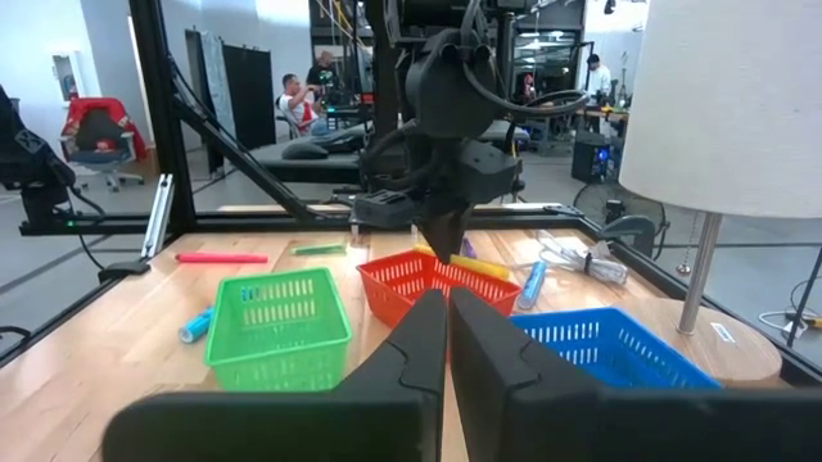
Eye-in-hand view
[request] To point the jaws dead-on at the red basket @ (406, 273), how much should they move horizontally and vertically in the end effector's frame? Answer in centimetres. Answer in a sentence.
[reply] To center the red basket @ (406, 273) on the tool axis, the gripper moves 1.1 cm to the left and 16.9 cm down.
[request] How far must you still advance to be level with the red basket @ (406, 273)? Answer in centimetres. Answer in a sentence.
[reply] Measured along the approach axis, the fingertips are short of the red basket @ (406, 273) by 36.4 cm.
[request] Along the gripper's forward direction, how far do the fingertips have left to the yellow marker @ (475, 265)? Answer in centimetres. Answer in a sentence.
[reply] The approach-axis offset between the TCP and the yellow marker @ (475, 265) is 33.5 cm.
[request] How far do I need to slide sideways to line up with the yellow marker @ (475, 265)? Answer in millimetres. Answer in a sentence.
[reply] The left-right offset of the yellow marker @ (475, 265) with respect to the end effector is 67 mm to the right.
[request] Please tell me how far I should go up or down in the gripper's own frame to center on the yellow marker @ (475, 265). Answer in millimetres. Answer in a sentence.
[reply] The up/down offset of the yellow marker @ (475, 265) from the tool axis, in the gripper frame, is 143 mm down.
